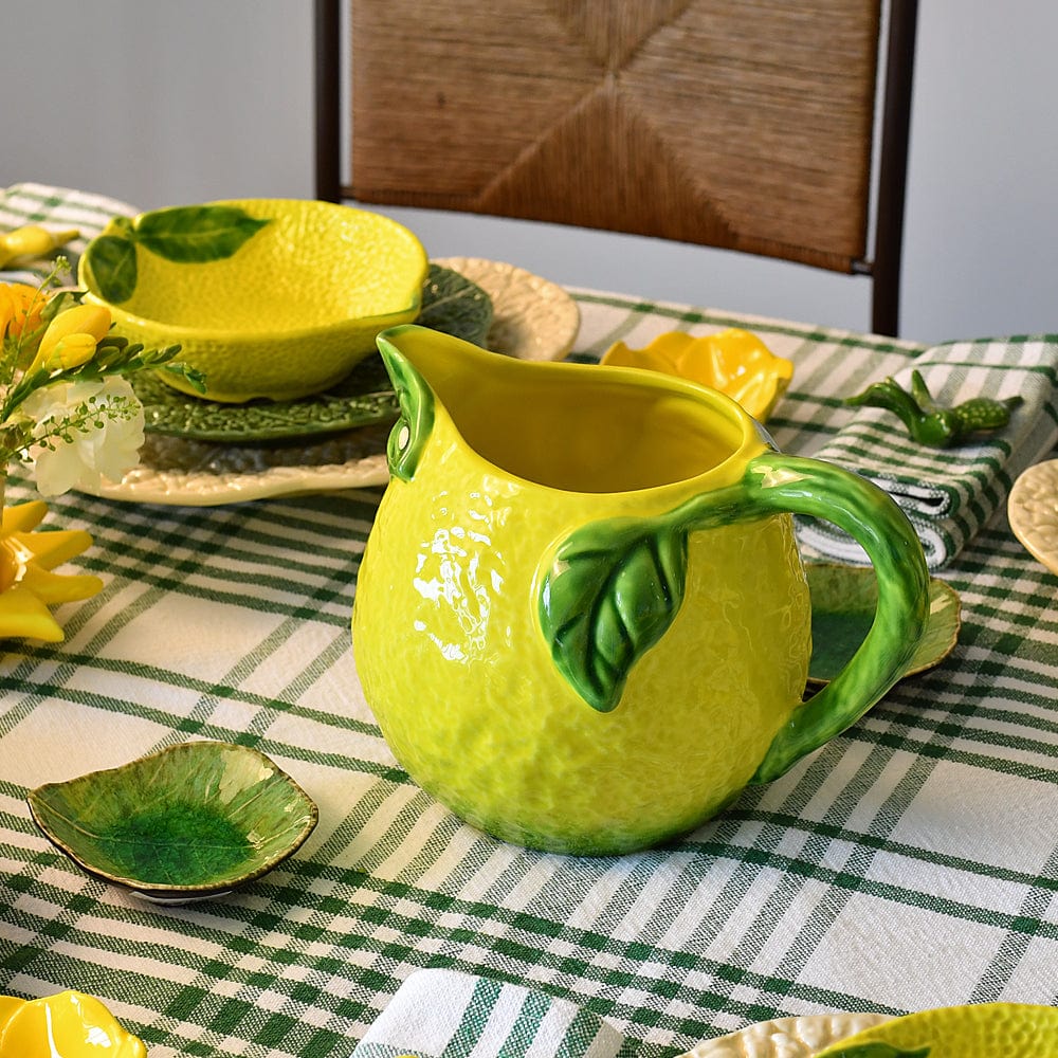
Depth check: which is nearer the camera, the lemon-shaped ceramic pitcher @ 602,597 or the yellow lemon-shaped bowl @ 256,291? lemon-shaped ceramic pitcher
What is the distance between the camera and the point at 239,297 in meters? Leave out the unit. 1.26
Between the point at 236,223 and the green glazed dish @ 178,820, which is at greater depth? point at 236,223
